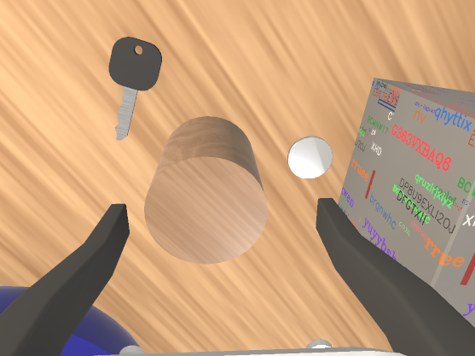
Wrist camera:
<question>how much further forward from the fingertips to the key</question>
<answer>Roughly 38 millimetres.</answer>
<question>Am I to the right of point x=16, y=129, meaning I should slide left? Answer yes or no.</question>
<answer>Yes.</answer>
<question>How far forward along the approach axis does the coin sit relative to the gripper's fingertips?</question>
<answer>Roughly 40 millimetres.</answer>
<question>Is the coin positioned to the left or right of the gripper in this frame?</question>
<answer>Right.</answer>
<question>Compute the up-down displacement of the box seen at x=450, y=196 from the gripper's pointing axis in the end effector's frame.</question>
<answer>Up 26 millimetres.</answer>
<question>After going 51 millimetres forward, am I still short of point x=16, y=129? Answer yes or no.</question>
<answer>No.</answer>
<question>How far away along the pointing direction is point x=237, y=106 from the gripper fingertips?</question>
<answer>Roughly 41 millimetres.</answer>
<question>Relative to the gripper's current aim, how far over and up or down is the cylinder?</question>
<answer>Left 6 millimetres / up 17 millimetres.</answer>
